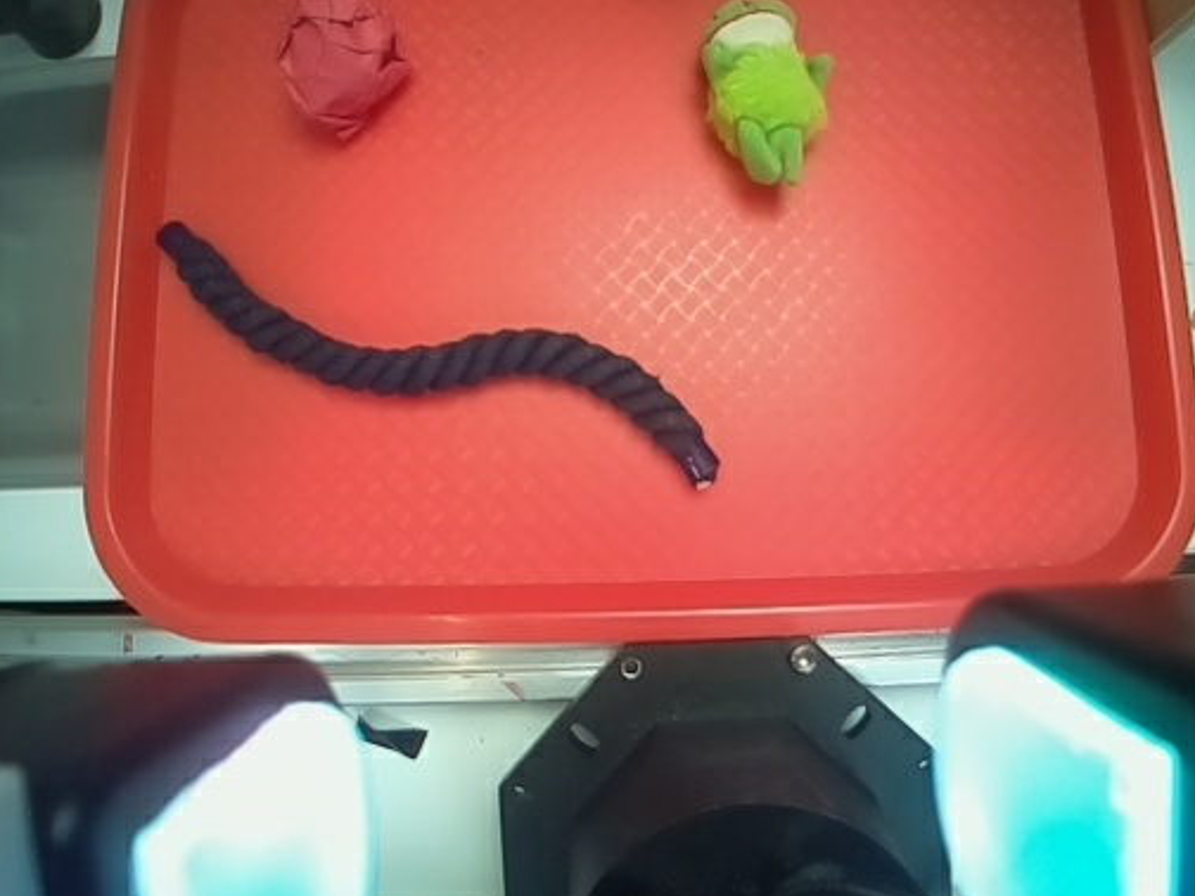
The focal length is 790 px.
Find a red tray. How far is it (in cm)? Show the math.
Location: (1122, 167)
Edge pixels: (98, 261), (1177, 243)
Apparent size = √((1177 − 98)² + (261 − 243)²) = 1079 px
Physical size ≈ 40.8 cm
Distance = focal length × physical size ÷ apparent size = 790 × 40.8 ÷ 1079 = 29.9 cm
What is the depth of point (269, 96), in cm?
30.3
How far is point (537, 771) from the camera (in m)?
0.262
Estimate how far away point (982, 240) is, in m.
0.297
